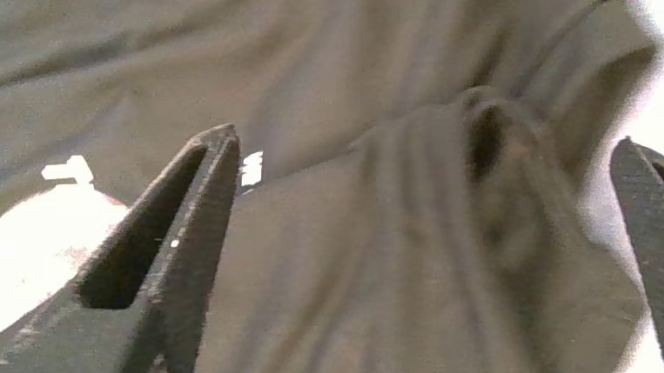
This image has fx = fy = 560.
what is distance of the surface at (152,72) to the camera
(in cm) I'd say 22.9 centimetres.
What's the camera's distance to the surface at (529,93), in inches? 6.6 inches.
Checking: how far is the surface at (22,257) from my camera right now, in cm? The surface at (22,257) sits about 26.2 centimetres away.
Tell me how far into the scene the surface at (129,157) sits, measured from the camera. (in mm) Around 238 millimetres.
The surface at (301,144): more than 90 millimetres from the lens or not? Yes
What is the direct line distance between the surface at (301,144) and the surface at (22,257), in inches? I get 5.9 inches.
